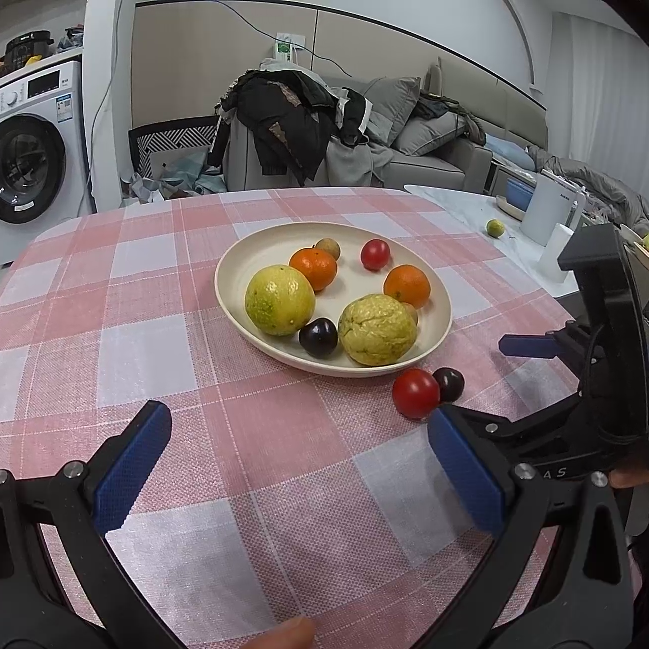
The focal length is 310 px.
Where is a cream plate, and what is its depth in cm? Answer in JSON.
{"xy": [272, 245], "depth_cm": 29.9}
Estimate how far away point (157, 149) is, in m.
1.387
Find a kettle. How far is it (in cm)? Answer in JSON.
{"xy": [553, 213], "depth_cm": 65.0}
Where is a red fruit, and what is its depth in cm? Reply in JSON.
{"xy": [414, 392], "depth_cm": 17.1}
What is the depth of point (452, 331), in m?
0.249
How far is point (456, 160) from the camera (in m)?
1.398
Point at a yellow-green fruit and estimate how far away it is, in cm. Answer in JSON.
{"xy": [281, 300], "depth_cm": 19.4}
